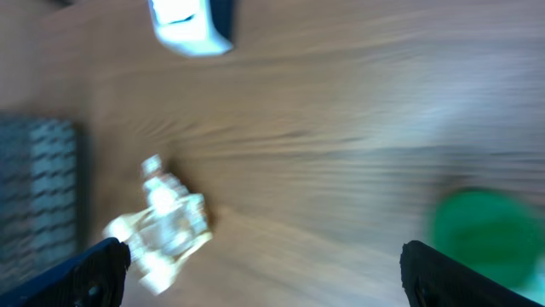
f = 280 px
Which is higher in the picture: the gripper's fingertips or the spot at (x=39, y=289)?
The gripper's fingertips are higher in the picture.
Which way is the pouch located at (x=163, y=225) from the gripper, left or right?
Left, no doubt.
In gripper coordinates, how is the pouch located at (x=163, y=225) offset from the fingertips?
In the tool frame, the offset from the fingertips to the pouch located at (x=163, y=225) is 16.4 cm to the left, 20.3 cm down and 26.0 cm forward.
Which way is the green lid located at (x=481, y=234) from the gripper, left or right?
Right, no doubt.
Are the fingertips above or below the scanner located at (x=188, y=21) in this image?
The fingertips appear below the scanner located at (x=188, y=21) in the image.
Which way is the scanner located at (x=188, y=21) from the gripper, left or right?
Left, no doubt.
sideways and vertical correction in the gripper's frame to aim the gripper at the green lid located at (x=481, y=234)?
Move 13.6 cm to the right and 5.0 cm down.
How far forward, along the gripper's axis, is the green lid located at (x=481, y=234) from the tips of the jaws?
Still 6.7 cm.
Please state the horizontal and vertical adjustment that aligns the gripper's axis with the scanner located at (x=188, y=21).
To center the scanner located at (x=188, y=21) on the tool axis, the gripper moves 10.4 cm to the left and 7.7 cm up.
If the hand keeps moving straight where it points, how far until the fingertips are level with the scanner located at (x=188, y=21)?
The scanner located at (x=188, y=21): 30.9 cm.
